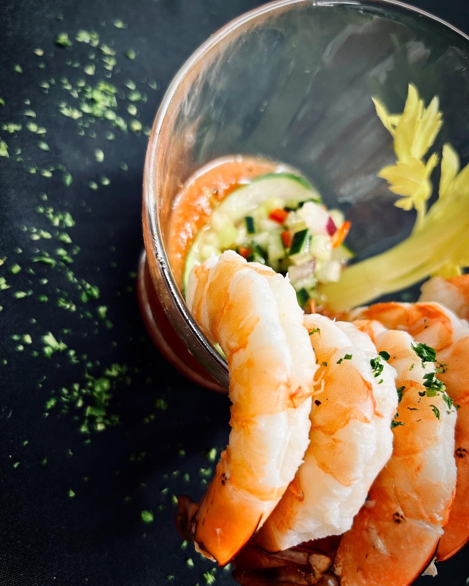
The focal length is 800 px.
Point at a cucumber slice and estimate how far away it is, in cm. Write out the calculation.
Position in the image: (265, 193)
Opposite edges: (217, 208), (308, 183)
Span in the image = sqrt((308 - 217)**2 + (208 - 183)**2) = 94 px
Physical span ~ 3.5 cm
Distance = focal length * physical span / span in the image = 800 * 3.5 / 94 = 29.8 cm
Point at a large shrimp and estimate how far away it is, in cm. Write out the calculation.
Position in the image: (255, 396)
Opposite edges: (224, 562), (257, 265)
Span in the image = sqrt((257 - 224)**2 + (562 - 265)**2) = 299 px
Physical span ~ 7.2 cm
Distance = focal length * physical span / span in the image = 800 * 7.2 / 299 = 19.3 cm
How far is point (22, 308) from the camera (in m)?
0.255
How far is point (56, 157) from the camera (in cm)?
27.5
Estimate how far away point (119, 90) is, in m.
0.296
